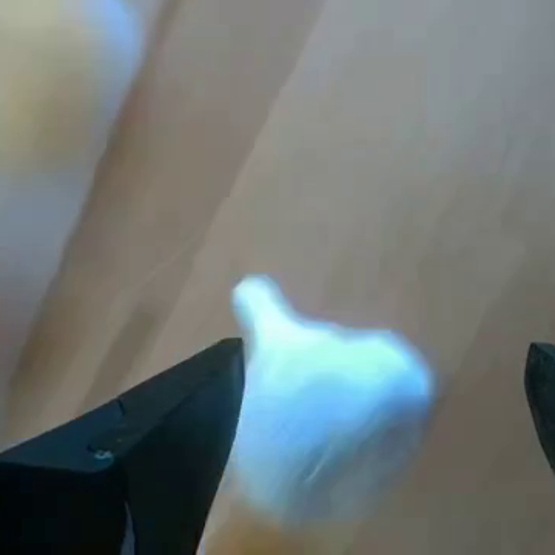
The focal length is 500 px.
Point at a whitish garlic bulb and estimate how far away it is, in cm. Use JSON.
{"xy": [329, 396], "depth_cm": 16.8}
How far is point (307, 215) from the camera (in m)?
0.166
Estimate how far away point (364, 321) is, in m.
0.165
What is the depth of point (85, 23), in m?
0.153
